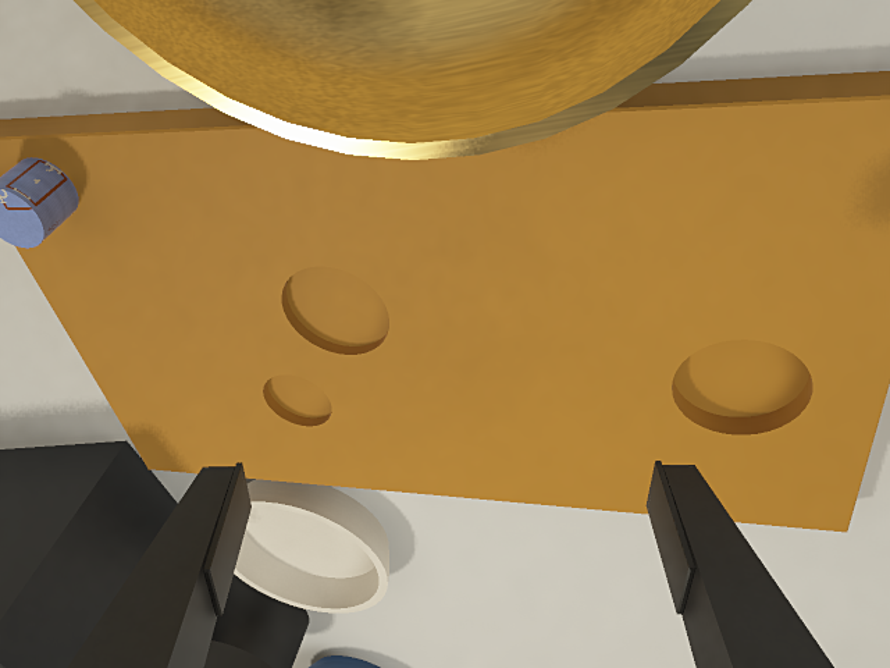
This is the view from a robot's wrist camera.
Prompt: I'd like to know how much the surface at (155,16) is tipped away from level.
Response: 77 deg

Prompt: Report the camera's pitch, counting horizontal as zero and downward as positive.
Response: 47 deg

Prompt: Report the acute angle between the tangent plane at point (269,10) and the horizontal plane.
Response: 50 deg

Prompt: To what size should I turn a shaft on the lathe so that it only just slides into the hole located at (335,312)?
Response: 28 mm

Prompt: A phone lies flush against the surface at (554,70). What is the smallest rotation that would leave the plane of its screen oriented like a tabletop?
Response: 64 deg

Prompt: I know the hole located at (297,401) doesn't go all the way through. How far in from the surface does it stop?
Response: 3 mm

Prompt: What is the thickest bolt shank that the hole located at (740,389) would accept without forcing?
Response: 30 mm

